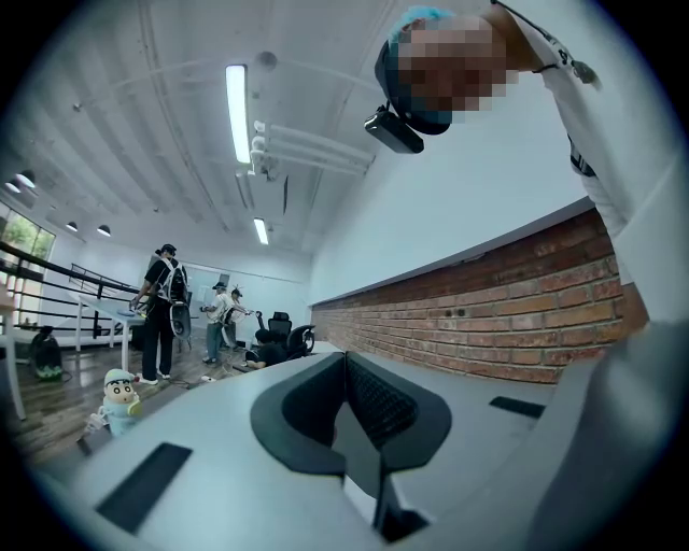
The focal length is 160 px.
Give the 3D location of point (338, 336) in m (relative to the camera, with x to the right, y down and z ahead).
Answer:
(-0.079, 0.880, 2.173)

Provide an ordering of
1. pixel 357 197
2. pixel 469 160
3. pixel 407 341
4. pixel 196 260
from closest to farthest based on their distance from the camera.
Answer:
1. pixel 469 160
2. pixel 407 341
3. pixel 357 197
4. pixel 196 260

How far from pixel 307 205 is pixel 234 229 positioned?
3.268 meters

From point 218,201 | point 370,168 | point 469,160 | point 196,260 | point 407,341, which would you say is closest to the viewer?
point 469,160

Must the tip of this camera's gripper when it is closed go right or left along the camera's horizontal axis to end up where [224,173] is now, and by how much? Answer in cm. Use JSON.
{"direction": "left", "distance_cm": 238.5}

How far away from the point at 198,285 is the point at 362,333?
5510 mm

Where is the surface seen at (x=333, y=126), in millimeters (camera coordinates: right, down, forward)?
(-139, -1860, 1640)

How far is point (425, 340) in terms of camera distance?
2.665 feet

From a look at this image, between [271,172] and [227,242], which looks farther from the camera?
[227,242]

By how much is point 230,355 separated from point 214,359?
56.4 centimetres

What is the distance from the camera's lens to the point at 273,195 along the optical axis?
2238 millimetres

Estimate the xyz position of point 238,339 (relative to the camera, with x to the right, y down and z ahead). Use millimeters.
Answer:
(-3070, 1932, 4048)

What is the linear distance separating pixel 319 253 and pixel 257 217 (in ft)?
5.589

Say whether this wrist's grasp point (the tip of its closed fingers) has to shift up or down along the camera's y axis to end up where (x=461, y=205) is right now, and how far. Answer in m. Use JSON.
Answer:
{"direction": "up", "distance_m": 0.348}

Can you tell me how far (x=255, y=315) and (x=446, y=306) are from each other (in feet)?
16.291

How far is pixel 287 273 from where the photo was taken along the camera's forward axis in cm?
504.8

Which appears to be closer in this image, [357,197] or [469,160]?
[469,160]

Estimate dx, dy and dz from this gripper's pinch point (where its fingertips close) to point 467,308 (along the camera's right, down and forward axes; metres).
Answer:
(0.548, 0.105, 0.511)

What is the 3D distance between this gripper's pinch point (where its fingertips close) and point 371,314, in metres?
1.379

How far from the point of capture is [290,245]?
16.620 ft

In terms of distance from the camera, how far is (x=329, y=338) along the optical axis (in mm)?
2547

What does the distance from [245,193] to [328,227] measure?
175.8 centimetres

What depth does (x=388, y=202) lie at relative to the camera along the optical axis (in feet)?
3.922

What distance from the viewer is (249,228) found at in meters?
4.643

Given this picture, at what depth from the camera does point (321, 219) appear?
3.353m

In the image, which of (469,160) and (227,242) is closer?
(469,160)

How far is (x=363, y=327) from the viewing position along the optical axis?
60.65 inches
